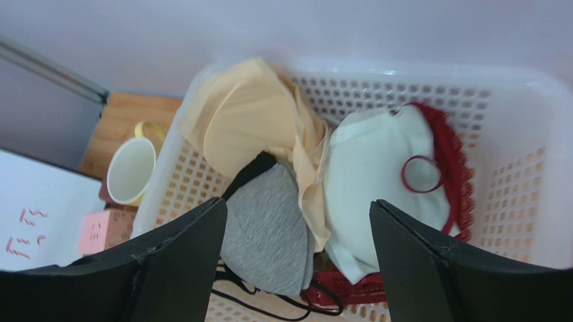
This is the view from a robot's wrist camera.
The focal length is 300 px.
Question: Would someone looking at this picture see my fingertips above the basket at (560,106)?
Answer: No.

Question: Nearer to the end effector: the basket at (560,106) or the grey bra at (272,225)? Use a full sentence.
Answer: Considering the grey bra at (272,225) and the basket at (560,106), the one nearest the gripper tips turns out to be the grey bra.

